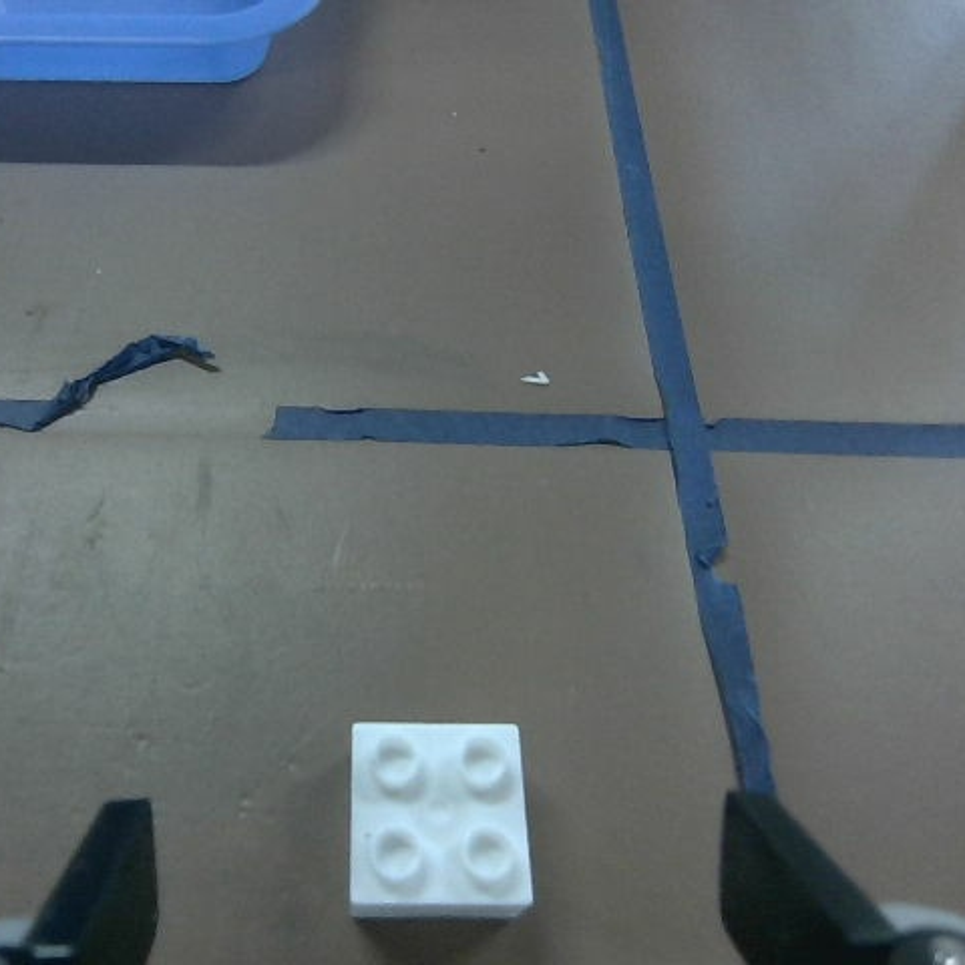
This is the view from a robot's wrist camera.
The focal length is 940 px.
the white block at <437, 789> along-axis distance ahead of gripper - 0.01 metres
